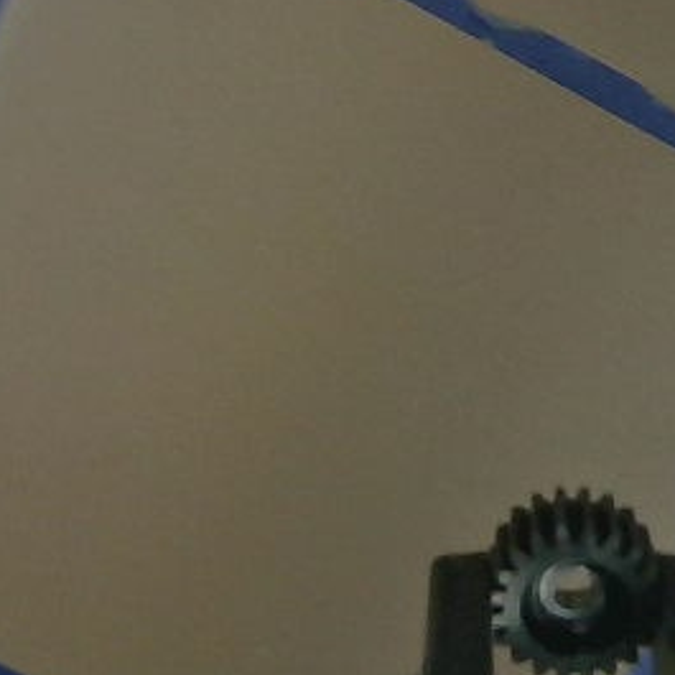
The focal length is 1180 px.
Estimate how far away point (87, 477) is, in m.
0.332
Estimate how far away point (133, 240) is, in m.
0.313
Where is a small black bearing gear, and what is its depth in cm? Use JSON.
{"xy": [571, 559], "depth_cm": 14.5}
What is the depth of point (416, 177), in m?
0.305
